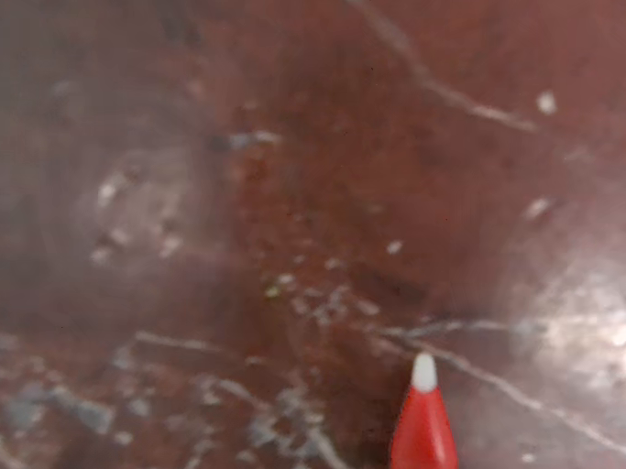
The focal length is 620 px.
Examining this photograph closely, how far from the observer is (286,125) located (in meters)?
0.07

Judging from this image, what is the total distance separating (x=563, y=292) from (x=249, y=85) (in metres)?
0.04

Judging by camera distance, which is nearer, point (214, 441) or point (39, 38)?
point (39, 38)

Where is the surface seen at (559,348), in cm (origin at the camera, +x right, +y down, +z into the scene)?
(3.3, 1.4, 7.8)

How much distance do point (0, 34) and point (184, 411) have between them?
0.155ft

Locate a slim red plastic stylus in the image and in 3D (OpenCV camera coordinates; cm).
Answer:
[422, 457], at (1.5, 2.8, 8.3)

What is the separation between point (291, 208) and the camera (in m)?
0.07

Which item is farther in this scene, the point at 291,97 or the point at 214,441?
the point at 214,441

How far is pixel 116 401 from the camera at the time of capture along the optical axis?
0.284ft

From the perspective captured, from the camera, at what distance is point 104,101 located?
70 mm

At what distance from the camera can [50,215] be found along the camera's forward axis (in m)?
0.08

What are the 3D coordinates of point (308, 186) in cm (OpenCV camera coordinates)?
(0.0, -0.5, 7.2)

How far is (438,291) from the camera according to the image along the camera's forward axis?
0.08 meters

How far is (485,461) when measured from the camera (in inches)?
3.40

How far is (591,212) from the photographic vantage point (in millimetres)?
69
